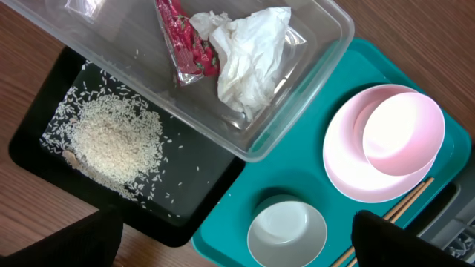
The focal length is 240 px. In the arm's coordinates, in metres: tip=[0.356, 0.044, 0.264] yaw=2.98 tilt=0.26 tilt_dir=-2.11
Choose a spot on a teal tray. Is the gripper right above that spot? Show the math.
Teal tray: pixel (289, 170)
Going straight down, the gripper lands at: (220, 118)
Error right in the picture ≈ 0.110 m
Error up in the picture ≈ -0.084 m
Picture right, in the arm's axes = (cos(yaw), sin(yaw)) = (cos(2.98), sin(2.98)) = (-0.987, 0.161)
Picture up, in the arm's axes = (-sin(yaw), cos(yaw)) = (-0.161, -0.987)
Move = error right * picture right + error up * picture up = 0.110 * (-0.987, 0.161) + (-0.084) * (-0.161, -0.987) = (-0.095, 0.101) m
Goal = tip + move = (0.356, 0.044) + (-0.095, 0.101) = (0.261, 0.145) m
Distance to move = sqrt((-0.095)^2 + 0.101^2) = 0.139 m
Lined up (within 0.02 m)? 0.139 >= 0.02, so no
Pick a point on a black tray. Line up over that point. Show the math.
Black tray: pixel (172, 232)
Going straight down, the gripper lands at: (220, 118)
Error right in the picture ≈ -0.078 m
Error up in the picture ≈ -0.183 m
Picture right, in the arm's axes = (cos(yaw), sin(yaw)) = (cos(2.98), sin(2.98)) = (-0.987, 0.161)
Picture up, in the arm's axes = (-sin(yaw), cos(yaw)) = (-0.161, -0.987)
Move = error right * picture right + error up * picture up = -0.078 * (-0.987, 0.161) + (-0.183) * (-0.161, -0.987) = (0.106, 0.168) m
Goal = tip + move = (0.356, 0.044) + (0.106, 0.168) = (0.462, 0.212) m
Distance to move = sqrt(0.106^2 + 0.168^2) = 0.199 m
Lined up before the move (within 0.02 m)? 0.199 >= 0.02, so no
